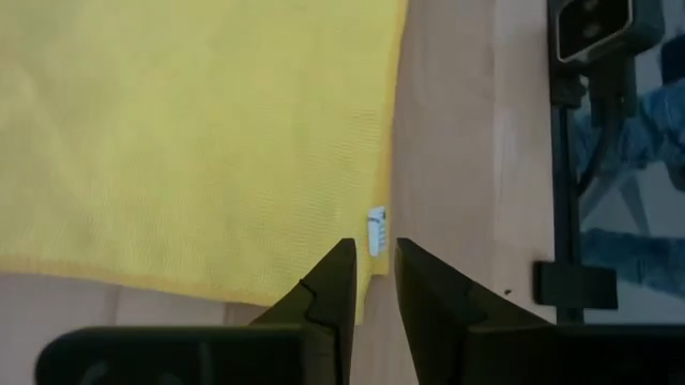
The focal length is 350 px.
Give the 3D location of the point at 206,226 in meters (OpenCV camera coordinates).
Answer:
(-0.064, 0.014, 0.159)

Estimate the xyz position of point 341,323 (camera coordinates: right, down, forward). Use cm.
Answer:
(-0.1, 2.3, 6.3)

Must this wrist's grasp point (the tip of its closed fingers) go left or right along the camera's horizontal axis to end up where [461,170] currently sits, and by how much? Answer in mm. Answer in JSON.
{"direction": "right", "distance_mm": 56}

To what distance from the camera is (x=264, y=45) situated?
17.9cm

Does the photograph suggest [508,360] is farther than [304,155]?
No

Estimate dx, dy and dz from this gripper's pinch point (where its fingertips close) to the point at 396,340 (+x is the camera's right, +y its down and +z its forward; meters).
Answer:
(0.015, 0.052, 0.060)

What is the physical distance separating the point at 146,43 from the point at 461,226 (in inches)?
7.22

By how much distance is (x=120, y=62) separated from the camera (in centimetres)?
15.7

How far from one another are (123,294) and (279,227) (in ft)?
0.232

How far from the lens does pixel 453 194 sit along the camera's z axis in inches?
7.59

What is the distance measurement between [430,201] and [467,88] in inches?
3.00

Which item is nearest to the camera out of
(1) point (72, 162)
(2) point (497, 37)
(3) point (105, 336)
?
(3) point (105, 336)

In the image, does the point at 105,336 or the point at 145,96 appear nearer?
the point at 105,336

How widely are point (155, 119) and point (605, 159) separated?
24.8cm

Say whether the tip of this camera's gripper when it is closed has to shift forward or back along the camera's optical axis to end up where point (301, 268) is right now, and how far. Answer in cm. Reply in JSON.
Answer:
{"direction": "forward", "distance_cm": 5.6}

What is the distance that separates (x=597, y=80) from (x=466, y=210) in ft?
0.367

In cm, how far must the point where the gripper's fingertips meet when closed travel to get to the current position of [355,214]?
6.8

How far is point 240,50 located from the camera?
6.87 inches

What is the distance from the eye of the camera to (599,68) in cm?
20.1

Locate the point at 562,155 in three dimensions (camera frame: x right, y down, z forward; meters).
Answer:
(0.138, -0.026, 0.219)

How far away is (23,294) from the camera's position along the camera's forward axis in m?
0.134

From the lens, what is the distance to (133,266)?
14.6 cm

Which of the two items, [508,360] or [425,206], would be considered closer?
[508,360]

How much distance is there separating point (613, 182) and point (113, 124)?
11.00 inches

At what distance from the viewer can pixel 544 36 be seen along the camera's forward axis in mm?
233

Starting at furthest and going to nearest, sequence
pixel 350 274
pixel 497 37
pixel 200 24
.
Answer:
pixel 497 37 > pixel 200 24 > pixel 350 274

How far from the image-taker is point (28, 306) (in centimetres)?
13.4
